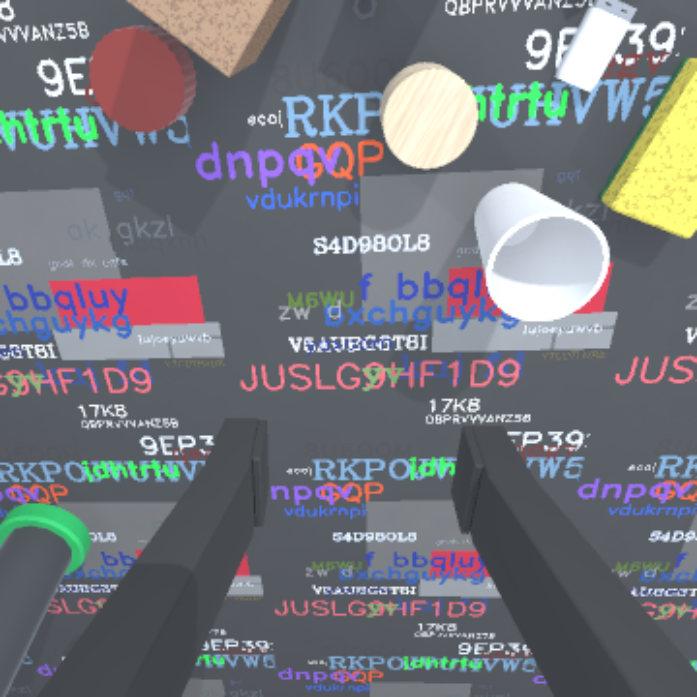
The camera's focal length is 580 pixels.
distance camera to the cap	0.347 meters
gripper approach distance the plug	0.278 meters
wrist frame vert delta from the gripper axis to the cap	0.067 meters up
